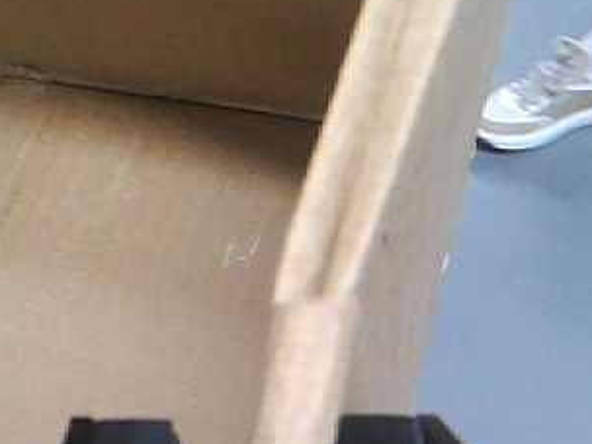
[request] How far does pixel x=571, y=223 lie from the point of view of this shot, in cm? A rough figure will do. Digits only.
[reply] 106
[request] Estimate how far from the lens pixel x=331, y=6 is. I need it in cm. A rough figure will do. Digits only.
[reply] 30
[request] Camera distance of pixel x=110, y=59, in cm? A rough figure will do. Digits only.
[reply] 33
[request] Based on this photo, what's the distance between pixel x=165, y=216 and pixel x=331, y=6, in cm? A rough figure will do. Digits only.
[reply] 10
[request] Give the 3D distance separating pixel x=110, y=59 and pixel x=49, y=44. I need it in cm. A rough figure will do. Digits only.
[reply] 2
